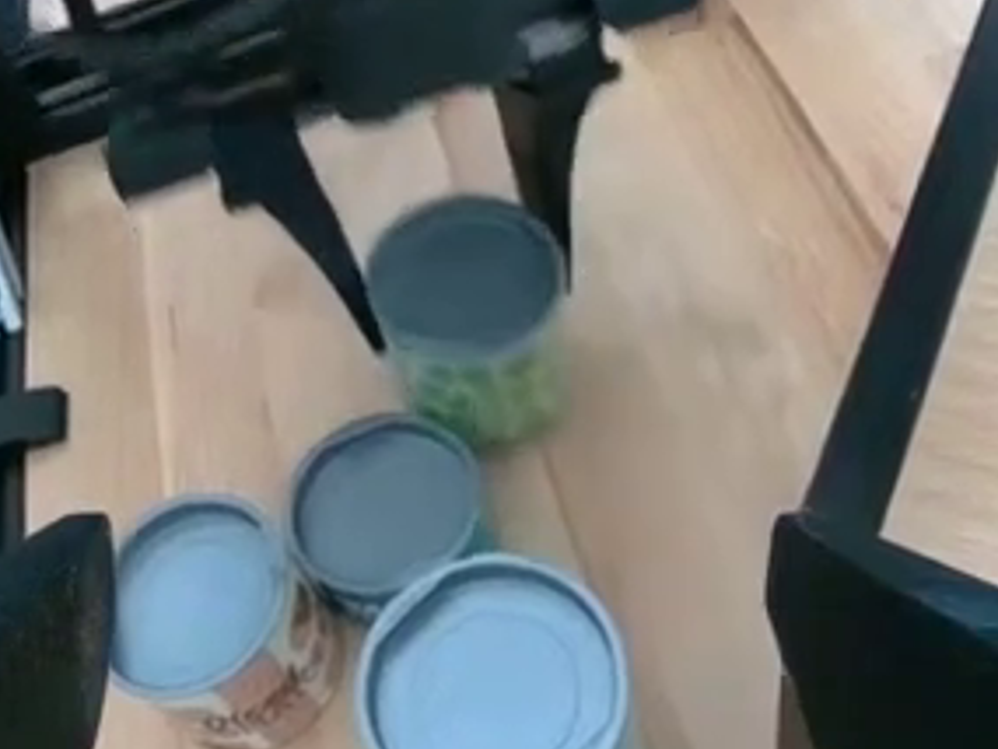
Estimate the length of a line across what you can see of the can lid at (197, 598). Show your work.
True size ≈ 6.0 cm
Edge pixels: (197, 498), (197, 691)
Size in the image = 691 - 498 = 193 px
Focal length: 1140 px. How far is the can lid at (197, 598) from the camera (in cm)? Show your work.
Distance from the camera = focal length × true size / size in the image = 1140 × 6.0 / 193 = 35.4 cm
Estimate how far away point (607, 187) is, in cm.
45.3
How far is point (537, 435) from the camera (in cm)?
39.3
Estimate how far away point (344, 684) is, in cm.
36.7
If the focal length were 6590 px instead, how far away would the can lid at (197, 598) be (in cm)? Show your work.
Distance from the camera = focal length × true size / size in the image = 6590 × 6.0 / 193 = 204.9 cm
